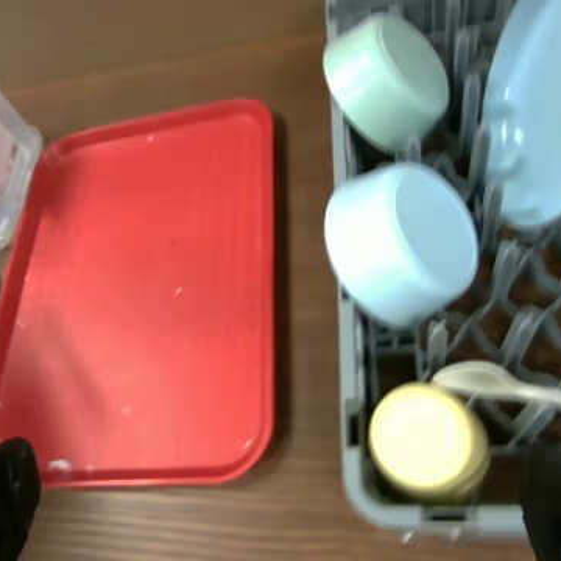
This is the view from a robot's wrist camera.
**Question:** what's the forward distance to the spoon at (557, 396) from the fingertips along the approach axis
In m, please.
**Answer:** about 0.203 metres

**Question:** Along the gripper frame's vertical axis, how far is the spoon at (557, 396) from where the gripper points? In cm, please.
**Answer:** down: 14.0 centimetres

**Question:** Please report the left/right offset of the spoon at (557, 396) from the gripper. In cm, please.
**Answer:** right: 18.5 centimetres

